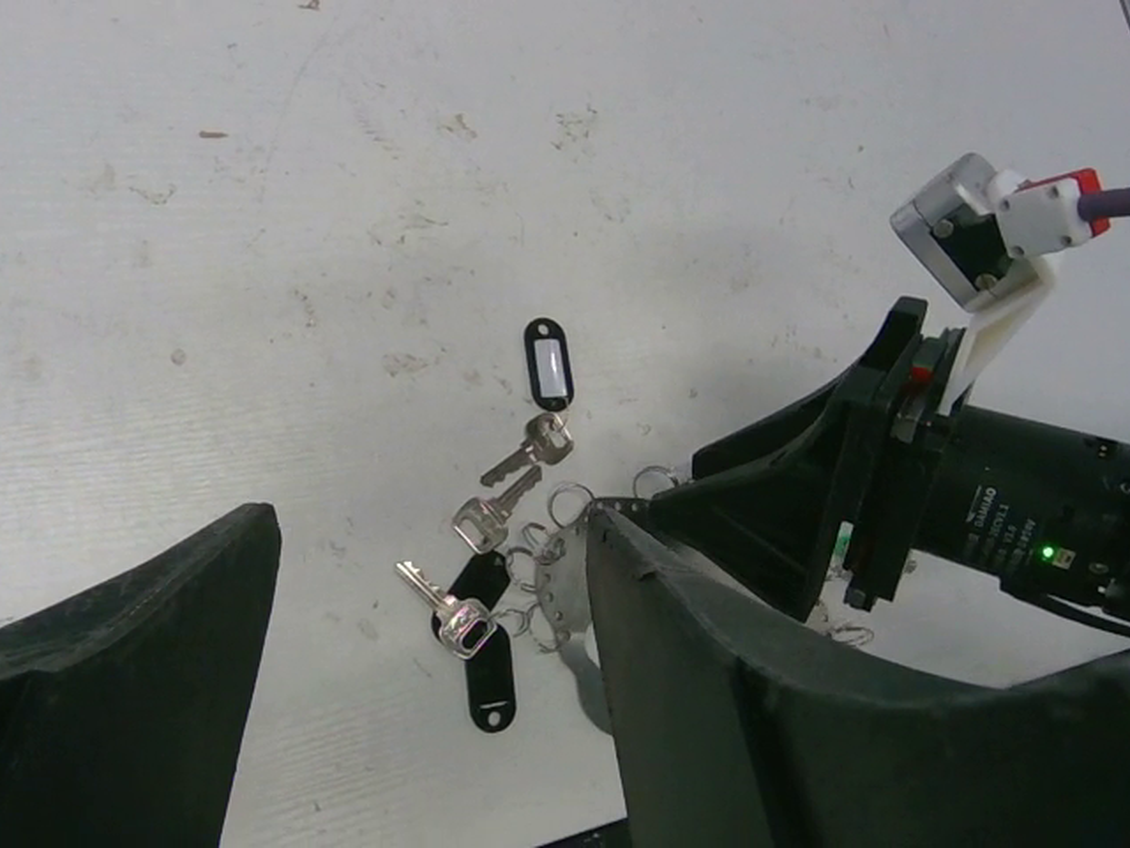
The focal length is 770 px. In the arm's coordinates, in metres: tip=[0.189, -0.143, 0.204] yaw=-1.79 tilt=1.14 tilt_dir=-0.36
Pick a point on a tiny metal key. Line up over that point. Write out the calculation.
Tiny metal key: at (479, 522)
Spot straight below the gripper: (308, 571)
Error right in the image: about 0.078 m
Error up in the image: about 0.024 m
Image right, in the arm's axes = (cos(yaw), sin(yaw)) = (cos(-1.79), sin(-1.79)) = (-0.217, -0.976)
Image up, in the arm's axes = (-sin(yaw), cos(yaw)) = (0.976, -0.217)
Move = error right * image right + error up * image up = 0.078 * (-0.217, -0.976) + 0.024 * (0.976, -0.217) = (0.006, -0.081) m
New position = tip + move = (0.189, -0.143) + (0.006, -0.081) = (0.195, -0.224) m
Distance to move = sqrt(0.006^2 + (-0.081)^2) = 0.081 m
Lined up before the move (within 0.02 m)? 0.081 >= 0.02, so no
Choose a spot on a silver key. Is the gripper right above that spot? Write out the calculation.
Silver key: at (468, 626)
Spot straight below the gripper: (308, 571)
Error right in the image: about 0.072 m
Error up in the image: about -0.023 m
Image right, in the arm's axes = (cos(yaw), sin(yaw)) = (cos(-1.79), sin(-1.79)) = (-0.217, -0.976)
Image up, in the arm's axes = (-sin(yaw), cos(yaw)) = (0.976, -0.217)
Move = error right * image right + error up * image up = 0.072 * (-0.217, -0.976) + (-0.023) * (0.976, -0.217) = (-0.038, -0.065) m
New position = tip + move = (0.189, -0.143) + (-0.038, -0.065) = (0.151, -0.208) m
Distance to move = sqrt((-0.038)^2 + (-0.065)^2) = 0.075 m
Lined up (within 0.02 m)? 0.075 >= 0.02, so no
